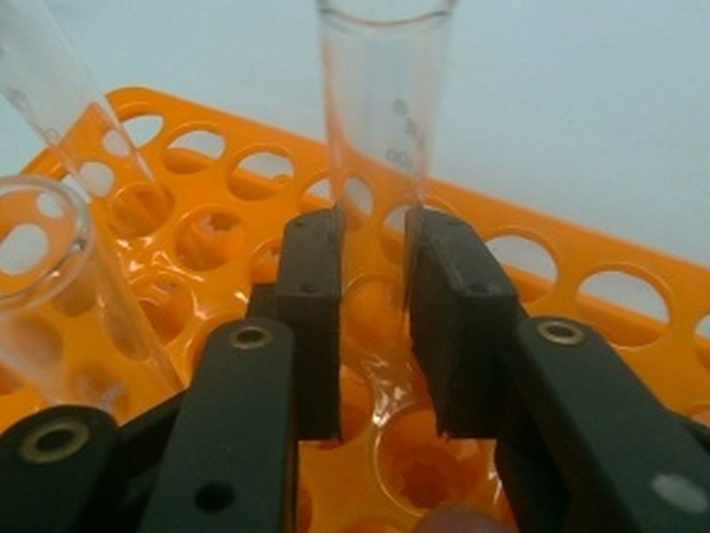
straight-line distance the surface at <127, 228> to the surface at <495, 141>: 13.5 cm
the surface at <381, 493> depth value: 9.3 cm
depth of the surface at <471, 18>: 24.0 cm
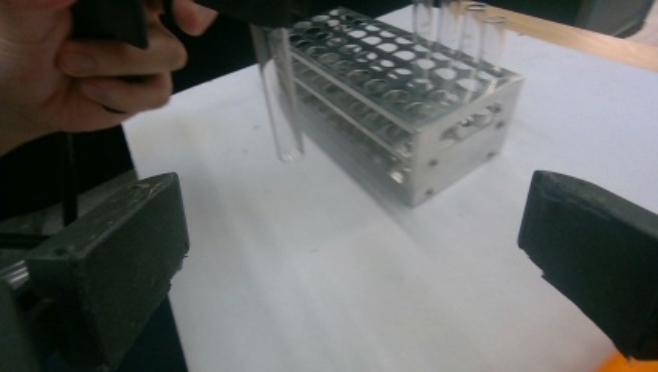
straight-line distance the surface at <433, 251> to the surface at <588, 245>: 17.3 cm
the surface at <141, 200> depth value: 7.0 cm
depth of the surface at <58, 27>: 16.2 cm
